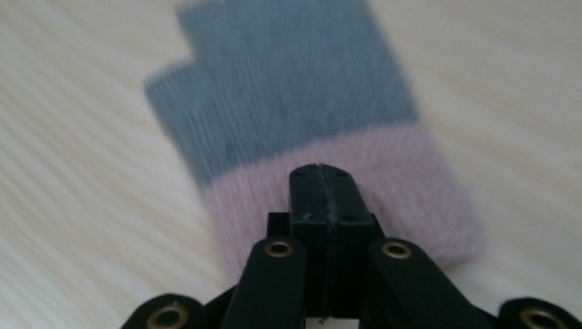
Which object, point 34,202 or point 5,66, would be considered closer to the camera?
point 34,202

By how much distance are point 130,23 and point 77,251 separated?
0.118m

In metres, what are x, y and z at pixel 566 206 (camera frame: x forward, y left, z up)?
(0.129, -0.101, -0.016)

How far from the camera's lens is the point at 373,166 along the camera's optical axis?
11.6 cm

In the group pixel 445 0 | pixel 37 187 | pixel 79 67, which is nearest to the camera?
pixel 37 187

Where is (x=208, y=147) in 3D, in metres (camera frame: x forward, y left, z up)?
(0.139, 0.033, 0.007)

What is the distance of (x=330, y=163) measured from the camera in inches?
4.63

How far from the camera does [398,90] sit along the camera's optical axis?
0.505 ft

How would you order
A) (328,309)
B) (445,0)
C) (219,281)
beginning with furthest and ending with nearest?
(445,0), (219,281), (328,309)

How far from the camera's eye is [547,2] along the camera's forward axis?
184mm

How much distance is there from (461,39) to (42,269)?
20.3 cm

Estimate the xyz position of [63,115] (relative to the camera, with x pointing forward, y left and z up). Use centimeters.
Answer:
(14.9, 10.0, 2.1)

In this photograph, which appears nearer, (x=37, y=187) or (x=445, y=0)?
(x=37, y=187)

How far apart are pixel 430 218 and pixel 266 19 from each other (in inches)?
4.56

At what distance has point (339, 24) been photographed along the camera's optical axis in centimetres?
16.8

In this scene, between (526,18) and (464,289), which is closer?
(464,289)

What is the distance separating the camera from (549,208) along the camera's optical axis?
0.423ft

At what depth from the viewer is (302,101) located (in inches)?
5.90

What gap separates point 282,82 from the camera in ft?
0.505

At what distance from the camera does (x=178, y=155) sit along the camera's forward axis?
0.140m

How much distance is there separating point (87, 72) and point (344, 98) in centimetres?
12.1

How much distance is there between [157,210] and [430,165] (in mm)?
106

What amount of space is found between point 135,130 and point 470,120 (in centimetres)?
14.2
